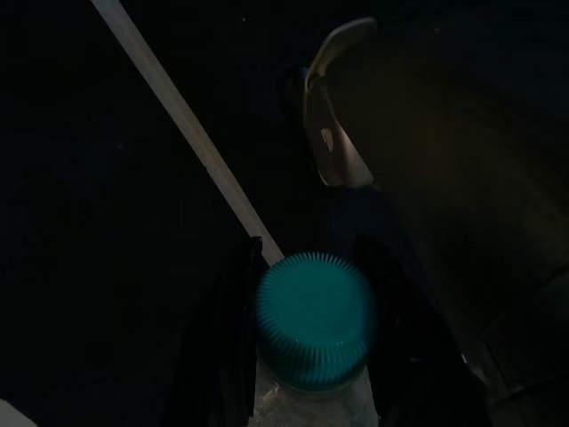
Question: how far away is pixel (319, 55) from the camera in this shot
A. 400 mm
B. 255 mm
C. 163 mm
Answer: B.

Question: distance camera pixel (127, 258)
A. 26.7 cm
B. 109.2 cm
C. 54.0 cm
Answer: C.

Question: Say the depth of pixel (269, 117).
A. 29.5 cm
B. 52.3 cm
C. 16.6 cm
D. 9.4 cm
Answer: B.

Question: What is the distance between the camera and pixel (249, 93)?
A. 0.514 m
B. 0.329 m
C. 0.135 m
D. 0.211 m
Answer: A.

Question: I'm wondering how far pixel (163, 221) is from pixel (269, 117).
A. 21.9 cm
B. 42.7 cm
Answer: A.

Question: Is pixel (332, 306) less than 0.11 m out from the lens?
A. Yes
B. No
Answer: A.

